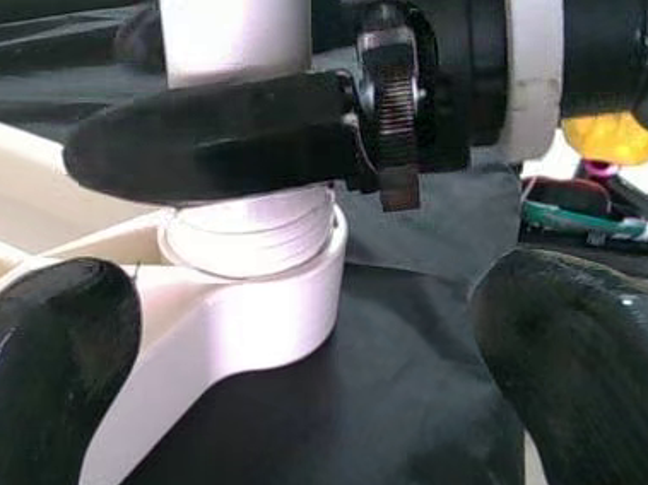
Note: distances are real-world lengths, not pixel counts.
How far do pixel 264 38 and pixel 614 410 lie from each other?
0.109m

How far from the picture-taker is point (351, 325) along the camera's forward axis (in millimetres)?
228

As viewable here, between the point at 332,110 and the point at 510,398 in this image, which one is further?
the point at 332,110

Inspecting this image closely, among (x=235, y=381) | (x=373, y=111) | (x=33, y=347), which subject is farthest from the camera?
(x=235, y=381)

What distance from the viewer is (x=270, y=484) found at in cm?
17.9

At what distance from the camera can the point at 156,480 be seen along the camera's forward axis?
17.7 centimetres

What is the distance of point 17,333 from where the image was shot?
69mm

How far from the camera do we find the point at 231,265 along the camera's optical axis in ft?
0.580

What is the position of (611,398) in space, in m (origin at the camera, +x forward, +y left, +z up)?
(0.072, -0.028, -0.016)

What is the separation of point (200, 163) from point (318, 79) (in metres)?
0.030

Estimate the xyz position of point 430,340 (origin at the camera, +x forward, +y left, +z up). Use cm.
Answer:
(22.5, -3.3, -3.1)

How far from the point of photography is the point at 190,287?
17.5 cm

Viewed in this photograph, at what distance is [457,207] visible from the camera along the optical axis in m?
0.282

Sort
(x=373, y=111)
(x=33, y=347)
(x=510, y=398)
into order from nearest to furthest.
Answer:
1. (x=33, y=347)
2. (x=510, y=398)
3. (x=373, y=111)

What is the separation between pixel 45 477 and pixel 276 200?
10.8 cm

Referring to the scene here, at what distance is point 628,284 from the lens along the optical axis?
0.264 ft

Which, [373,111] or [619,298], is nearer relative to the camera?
[619,298]

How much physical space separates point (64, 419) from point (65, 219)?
18.1 centimetres

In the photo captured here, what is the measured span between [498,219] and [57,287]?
0.220m

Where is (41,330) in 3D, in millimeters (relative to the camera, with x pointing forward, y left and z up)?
(71, 30, -9)

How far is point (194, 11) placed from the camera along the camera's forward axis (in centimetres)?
15.0

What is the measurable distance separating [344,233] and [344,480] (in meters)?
0.067

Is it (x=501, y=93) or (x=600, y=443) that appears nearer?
(x=600, y=443)
